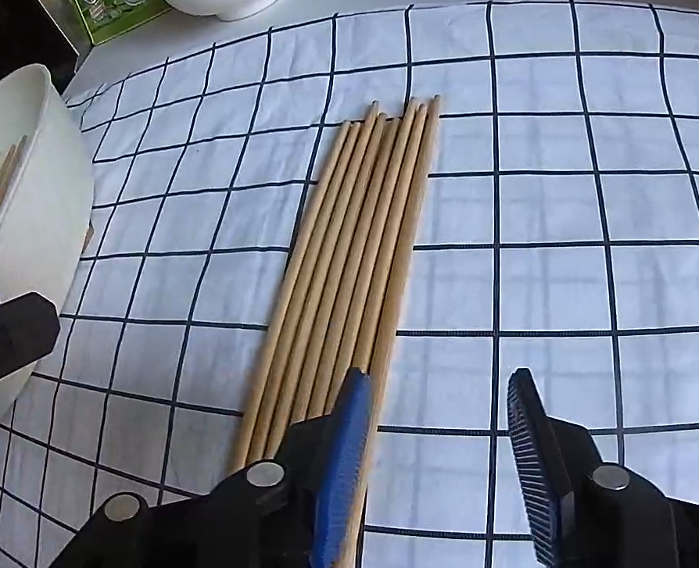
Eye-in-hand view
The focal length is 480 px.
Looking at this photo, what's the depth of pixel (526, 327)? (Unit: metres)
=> Pixel (526, 327) sits about 0.174 m away.
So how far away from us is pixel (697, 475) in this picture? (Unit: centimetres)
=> Maybe 12.8 cm.
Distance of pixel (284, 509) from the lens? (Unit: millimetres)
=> Roughly 76 mm.
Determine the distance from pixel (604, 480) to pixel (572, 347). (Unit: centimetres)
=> About 10.5 cm.
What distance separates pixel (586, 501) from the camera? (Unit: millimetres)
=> Looks like 68 mm.
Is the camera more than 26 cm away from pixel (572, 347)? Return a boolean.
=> false
